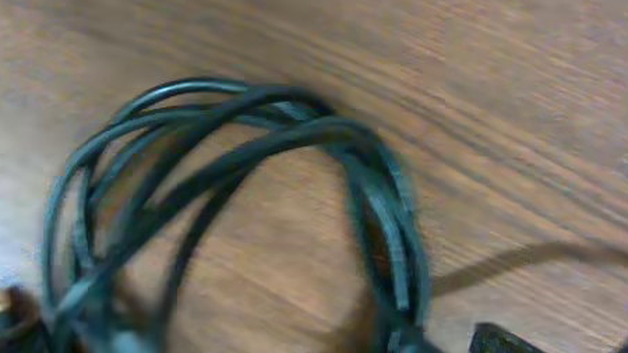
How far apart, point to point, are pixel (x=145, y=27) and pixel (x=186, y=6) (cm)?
~2.0 cm
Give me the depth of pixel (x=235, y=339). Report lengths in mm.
~175 mm
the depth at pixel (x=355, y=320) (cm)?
~18.0 cm
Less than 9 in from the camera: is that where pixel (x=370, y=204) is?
Yes
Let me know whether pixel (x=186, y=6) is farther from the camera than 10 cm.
Yes
